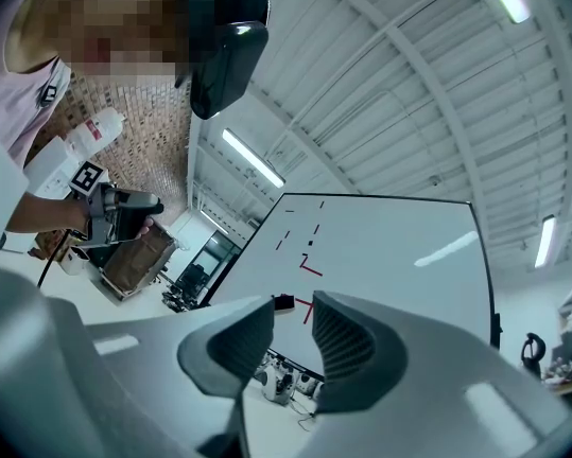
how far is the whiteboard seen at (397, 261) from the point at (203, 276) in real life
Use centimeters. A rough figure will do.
About 609 centimeters.
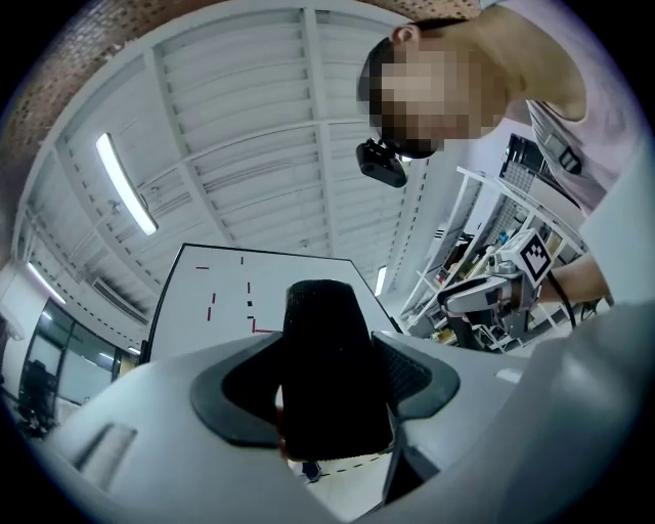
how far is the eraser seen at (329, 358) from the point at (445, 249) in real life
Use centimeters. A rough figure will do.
About 318 centimeters.
